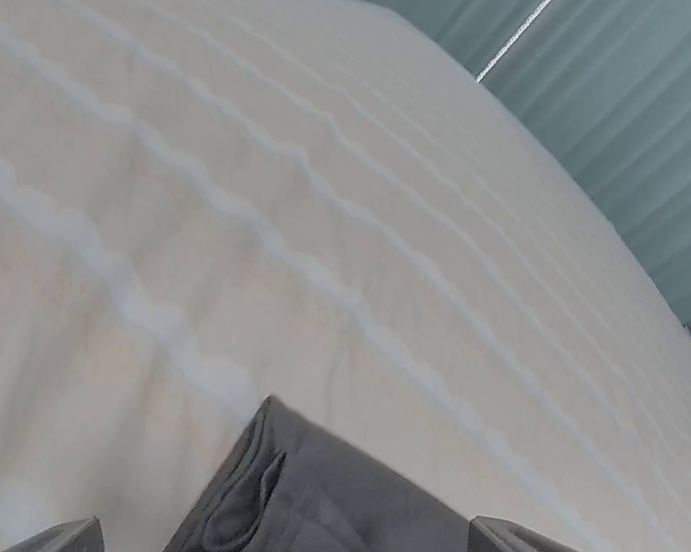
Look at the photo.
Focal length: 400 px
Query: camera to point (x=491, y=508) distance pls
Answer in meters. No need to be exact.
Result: 0.18 meters
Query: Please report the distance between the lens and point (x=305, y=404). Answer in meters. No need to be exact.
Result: 0.15 meters
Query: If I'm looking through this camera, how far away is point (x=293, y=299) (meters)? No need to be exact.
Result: 0.18 meters
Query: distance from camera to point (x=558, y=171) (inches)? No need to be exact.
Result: 40 inches
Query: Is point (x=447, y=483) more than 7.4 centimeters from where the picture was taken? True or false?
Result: true
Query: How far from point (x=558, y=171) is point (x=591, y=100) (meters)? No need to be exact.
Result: 0.51 meters
